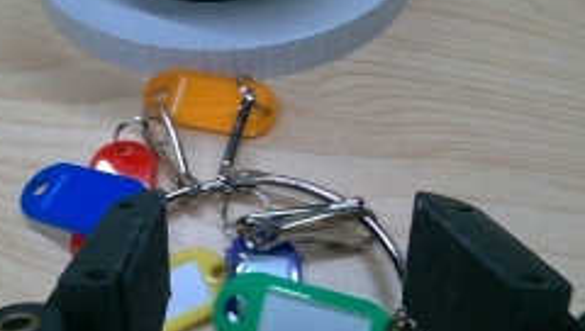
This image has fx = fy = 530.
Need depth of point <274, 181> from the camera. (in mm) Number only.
167
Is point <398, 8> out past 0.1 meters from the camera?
Yep
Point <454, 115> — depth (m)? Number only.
0.192
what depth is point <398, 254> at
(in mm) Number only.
155
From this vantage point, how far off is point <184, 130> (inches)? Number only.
7.2
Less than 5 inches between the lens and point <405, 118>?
Nope
